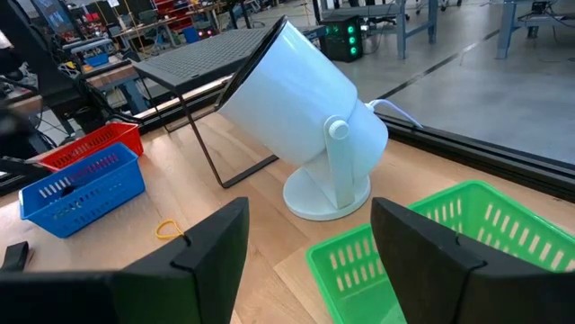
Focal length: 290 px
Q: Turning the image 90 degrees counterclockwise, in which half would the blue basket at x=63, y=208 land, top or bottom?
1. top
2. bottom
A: 2. bottom
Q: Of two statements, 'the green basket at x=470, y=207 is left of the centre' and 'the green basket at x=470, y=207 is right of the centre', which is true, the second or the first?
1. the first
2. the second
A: 2. the second
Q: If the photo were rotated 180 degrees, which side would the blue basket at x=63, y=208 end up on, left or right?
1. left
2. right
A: 2. right
